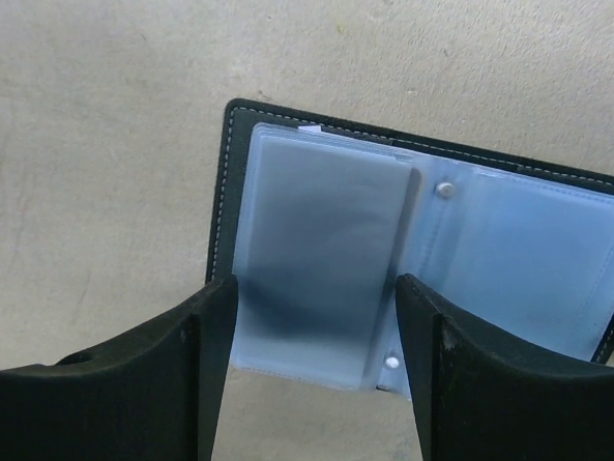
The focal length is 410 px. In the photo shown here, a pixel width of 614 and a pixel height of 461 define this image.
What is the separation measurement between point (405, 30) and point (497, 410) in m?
0.115

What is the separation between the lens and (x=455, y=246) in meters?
0.146

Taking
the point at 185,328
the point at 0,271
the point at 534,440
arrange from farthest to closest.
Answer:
1. the point at 0,271
2. the point at 185,328
3. the point at 534,440

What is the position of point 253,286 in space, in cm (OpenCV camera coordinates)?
(-2.0, 2.1, 15.5)

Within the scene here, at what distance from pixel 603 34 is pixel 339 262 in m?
0.112

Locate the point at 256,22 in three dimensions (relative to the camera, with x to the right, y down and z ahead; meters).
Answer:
(-0.017, -0.068, 0.135)

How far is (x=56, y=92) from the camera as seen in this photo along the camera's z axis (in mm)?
150

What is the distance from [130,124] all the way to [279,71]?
5.8cm

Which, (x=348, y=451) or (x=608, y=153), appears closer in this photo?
(x=608, y=153)

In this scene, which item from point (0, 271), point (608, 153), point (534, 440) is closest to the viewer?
point (534, 440)

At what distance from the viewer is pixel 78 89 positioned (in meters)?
0.149

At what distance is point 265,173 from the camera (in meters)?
0.142

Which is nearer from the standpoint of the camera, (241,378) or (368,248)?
(368,248)

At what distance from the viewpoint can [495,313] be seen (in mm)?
150

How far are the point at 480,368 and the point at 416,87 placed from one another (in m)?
0.097

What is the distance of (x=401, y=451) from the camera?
180 mm

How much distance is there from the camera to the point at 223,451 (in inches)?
7.55

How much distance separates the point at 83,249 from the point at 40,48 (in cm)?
7.5

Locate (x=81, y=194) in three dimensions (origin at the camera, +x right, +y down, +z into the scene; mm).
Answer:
(-88, -14, 160)

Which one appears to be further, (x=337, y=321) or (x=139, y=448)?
(x=337, y=321)

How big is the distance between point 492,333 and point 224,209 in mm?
102

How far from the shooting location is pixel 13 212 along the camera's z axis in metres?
0.166

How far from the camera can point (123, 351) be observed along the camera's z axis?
80 millimetres
